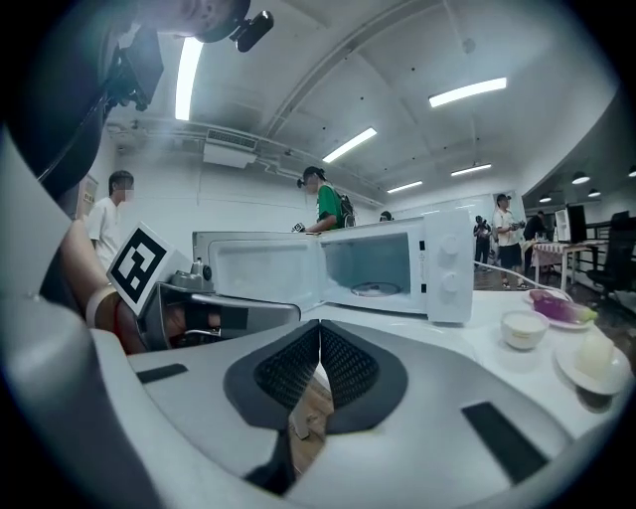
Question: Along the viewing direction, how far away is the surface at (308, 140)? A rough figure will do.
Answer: Looks like 315 centimeters.

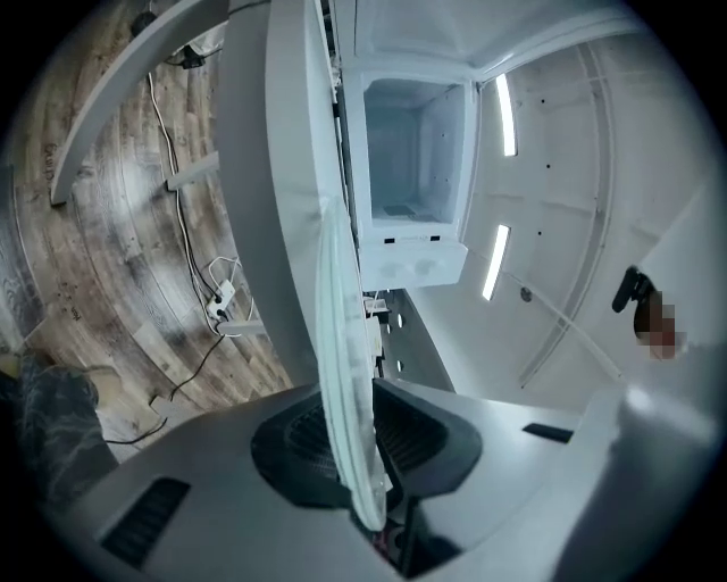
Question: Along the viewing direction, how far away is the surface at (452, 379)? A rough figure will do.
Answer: Looks like 248 centimeters.

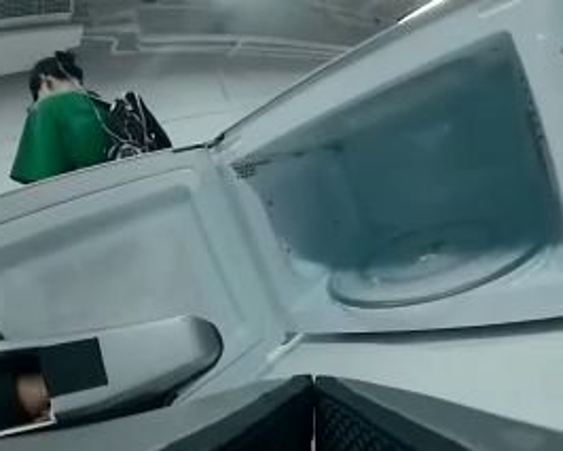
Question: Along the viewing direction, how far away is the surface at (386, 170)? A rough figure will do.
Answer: Looks like 48 centimeters.

